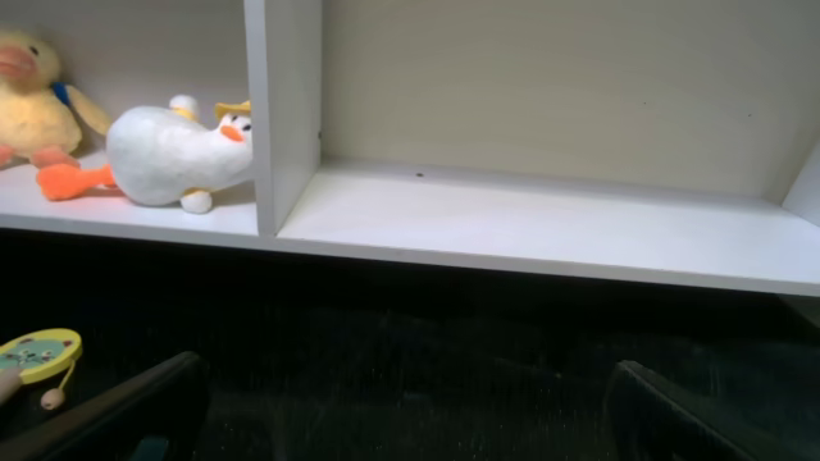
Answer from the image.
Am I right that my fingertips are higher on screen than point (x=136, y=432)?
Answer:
yes
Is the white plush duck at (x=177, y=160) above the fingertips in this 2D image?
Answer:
yes
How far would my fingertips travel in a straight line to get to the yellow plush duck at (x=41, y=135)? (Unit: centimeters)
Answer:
42.8
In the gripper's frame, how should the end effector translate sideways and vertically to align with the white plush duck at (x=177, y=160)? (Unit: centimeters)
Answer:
17.1 to the left, then 2.2 down
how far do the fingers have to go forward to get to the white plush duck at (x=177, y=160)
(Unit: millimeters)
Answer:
215
